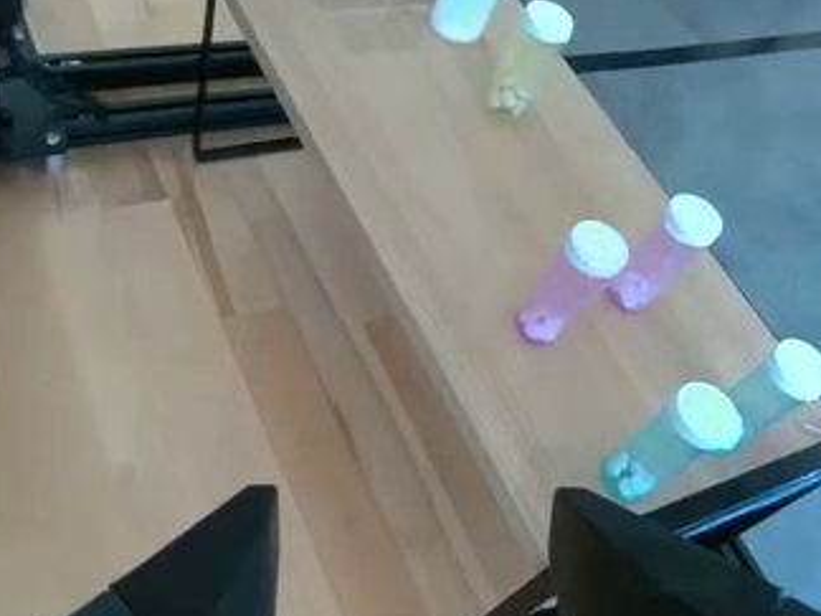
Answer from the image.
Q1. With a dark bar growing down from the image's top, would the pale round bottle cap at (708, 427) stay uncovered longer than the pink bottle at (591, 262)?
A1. yes

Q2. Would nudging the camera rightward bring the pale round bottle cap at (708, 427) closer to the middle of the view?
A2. yes

